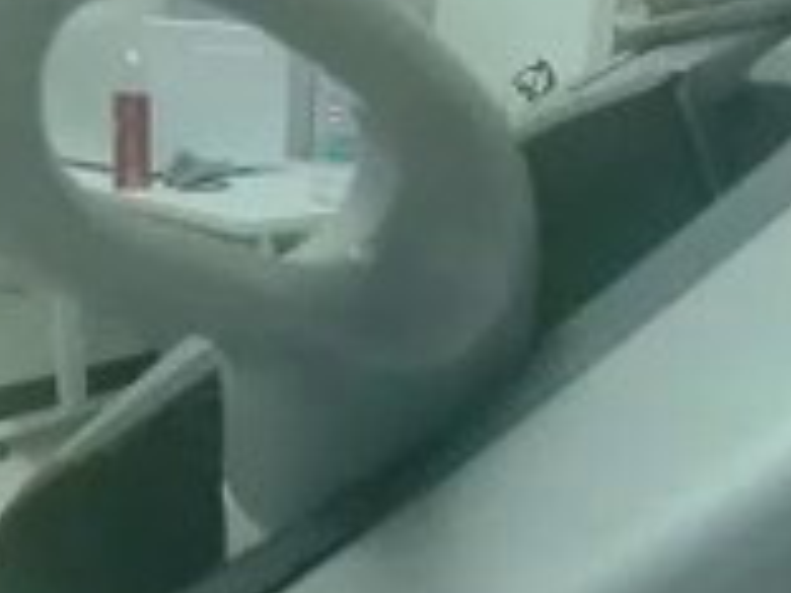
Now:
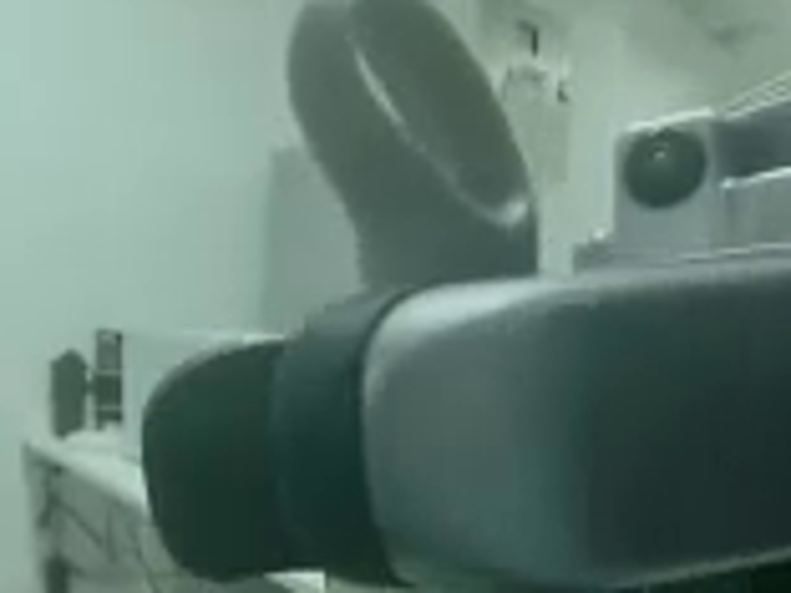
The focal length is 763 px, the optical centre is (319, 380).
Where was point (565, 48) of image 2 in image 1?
out of view
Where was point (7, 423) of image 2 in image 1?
out of view
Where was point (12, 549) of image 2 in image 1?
out of view
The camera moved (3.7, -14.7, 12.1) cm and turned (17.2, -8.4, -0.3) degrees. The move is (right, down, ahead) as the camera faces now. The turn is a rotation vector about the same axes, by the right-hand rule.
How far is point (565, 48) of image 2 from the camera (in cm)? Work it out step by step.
Same point in image 1: out of view, so can't triangulate
Depth by eye ≈ 257.6 cm
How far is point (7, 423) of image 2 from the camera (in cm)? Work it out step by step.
Same point in image 1: out of view, so can't triangulate
Depth by eye ≈ 173.1 cm
